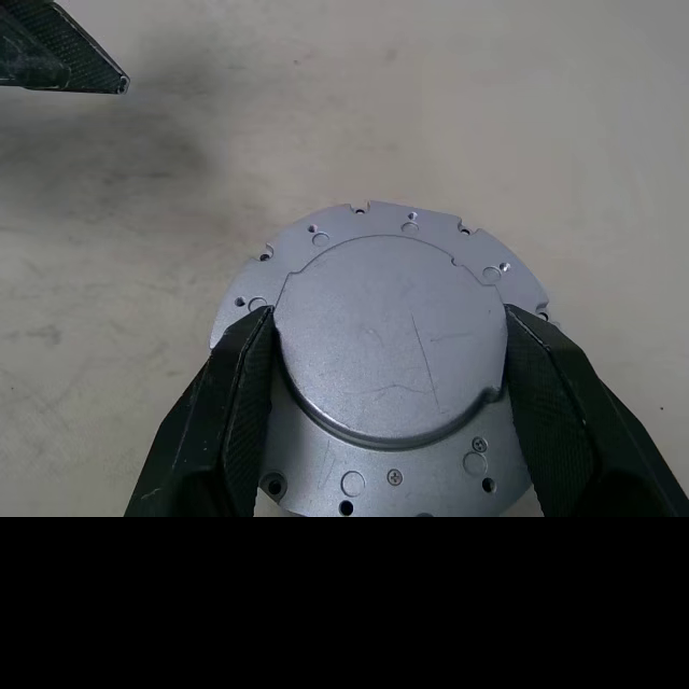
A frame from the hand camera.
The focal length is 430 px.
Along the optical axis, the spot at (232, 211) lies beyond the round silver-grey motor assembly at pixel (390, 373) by 6.3 centimeters.
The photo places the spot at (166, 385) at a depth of 11.9 centimeters.
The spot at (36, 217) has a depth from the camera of 14.5 centimeters.
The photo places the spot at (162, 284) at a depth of 13.5 centimeters.
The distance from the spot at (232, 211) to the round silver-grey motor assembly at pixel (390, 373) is 9.0 centimeters.
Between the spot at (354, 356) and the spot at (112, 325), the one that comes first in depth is the spot at (354, 356).
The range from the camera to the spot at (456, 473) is 8.3 centimeters.
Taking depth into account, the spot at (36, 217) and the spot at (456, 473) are 15.3 centimeters apart.
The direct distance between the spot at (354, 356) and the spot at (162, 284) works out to 7.5 centimeters.
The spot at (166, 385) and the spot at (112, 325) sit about 2.6 centimeters from each other.
